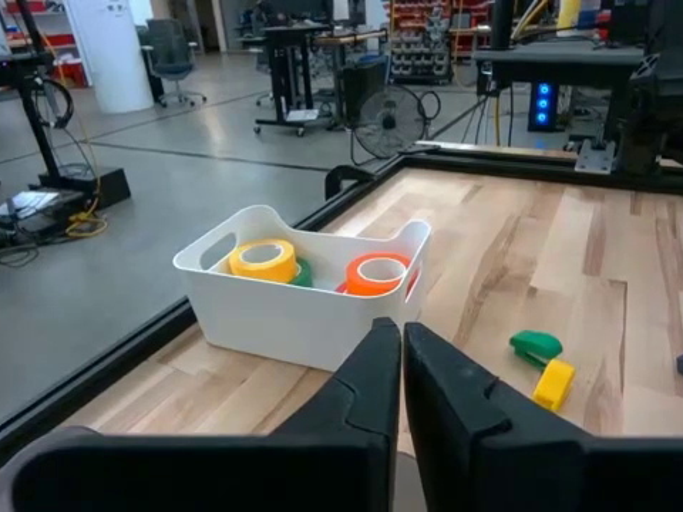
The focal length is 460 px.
direct distance the surface at 409,437–the surface at 650,54 = 60.1 cm
true distance the surface at 342,113 to the surface at 638,383 = 450.4 cm
3D dist the surface at 27,208 to the surface at 678,248 = 327.8 cm
distant one of the surface at 650,54, the surface at 128,280 = the surface at 128,280
camera range gap the surface at 342,113 over the surface at 638,383 = 423.8 cm
the surface at 409,437 or the surface at 27,208 in front = the surface at 409,437
